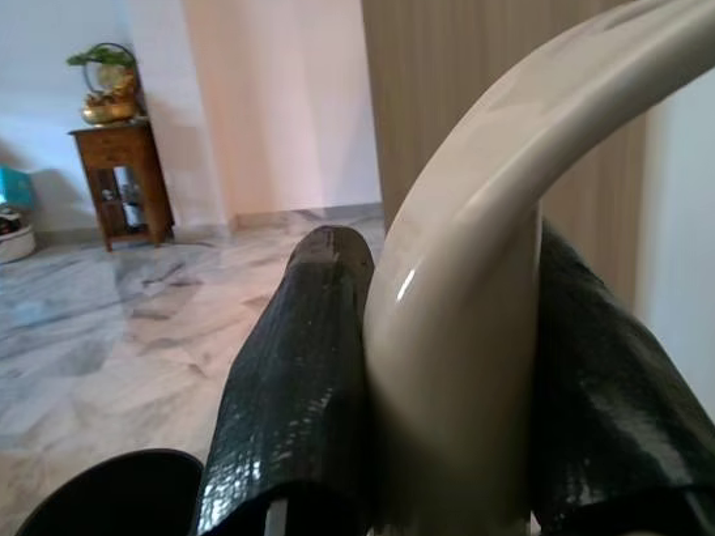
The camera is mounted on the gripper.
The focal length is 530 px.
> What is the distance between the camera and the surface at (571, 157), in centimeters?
~7.0 centimeters.
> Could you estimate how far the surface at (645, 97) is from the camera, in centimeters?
~7.0 centimeters.
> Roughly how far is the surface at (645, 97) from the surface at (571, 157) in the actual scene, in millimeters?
~13 millimeters.
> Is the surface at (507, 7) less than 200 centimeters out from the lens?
Yes.
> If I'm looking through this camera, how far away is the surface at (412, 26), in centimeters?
~81.7 centimeters.
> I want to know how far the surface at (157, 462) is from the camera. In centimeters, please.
~89.0 centimeters.
